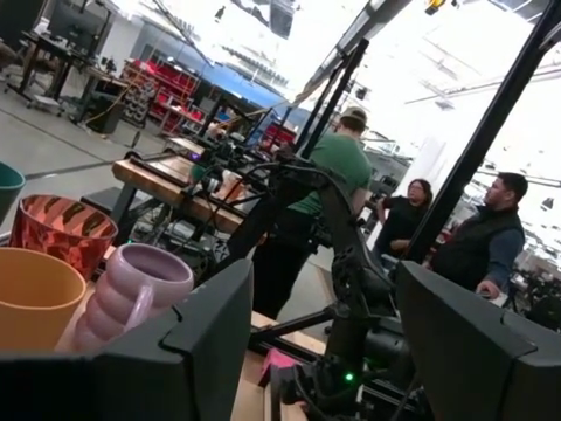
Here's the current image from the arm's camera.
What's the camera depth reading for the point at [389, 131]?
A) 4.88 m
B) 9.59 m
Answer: A
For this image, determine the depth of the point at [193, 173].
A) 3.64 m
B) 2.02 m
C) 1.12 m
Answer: B
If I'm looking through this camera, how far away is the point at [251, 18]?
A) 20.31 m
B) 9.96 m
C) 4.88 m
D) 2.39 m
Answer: C
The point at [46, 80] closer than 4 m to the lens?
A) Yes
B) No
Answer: B
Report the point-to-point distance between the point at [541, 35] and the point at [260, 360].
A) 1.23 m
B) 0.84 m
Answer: B
